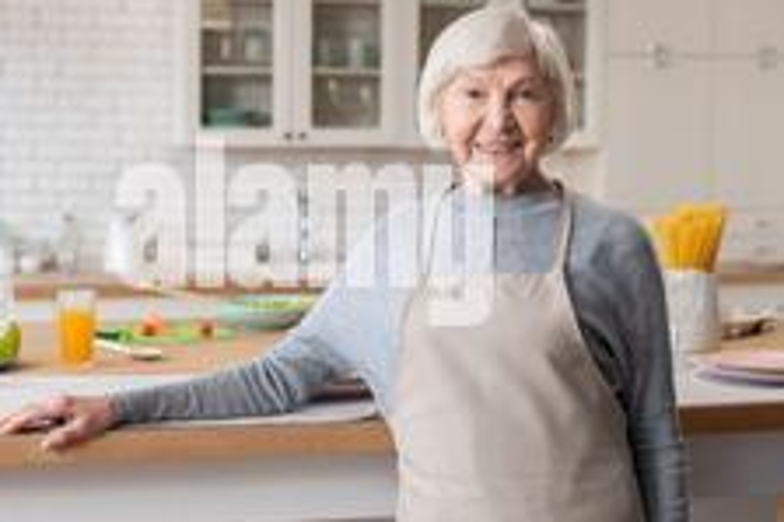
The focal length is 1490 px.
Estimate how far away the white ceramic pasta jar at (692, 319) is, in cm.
310.2
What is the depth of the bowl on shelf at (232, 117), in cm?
583.2
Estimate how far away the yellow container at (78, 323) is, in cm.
302.3
